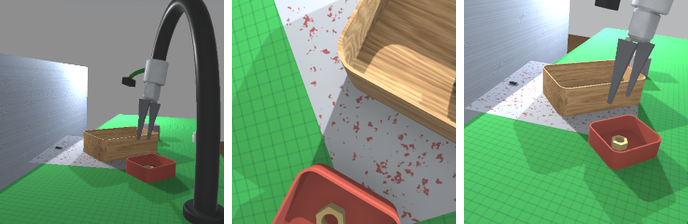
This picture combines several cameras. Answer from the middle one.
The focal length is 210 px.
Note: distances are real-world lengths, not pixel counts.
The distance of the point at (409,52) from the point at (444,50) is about 3.9cm.
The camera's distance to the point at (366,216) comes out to 24.9cm.
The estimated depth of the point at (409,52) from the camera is 26.3cm.
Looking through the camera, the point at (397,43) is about 26.7cm away.
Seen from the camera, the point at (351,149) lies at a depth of 26.4cm.
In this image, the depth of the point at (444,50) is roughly 25.8cm.
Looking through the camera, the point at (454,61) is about 25.5cm away.
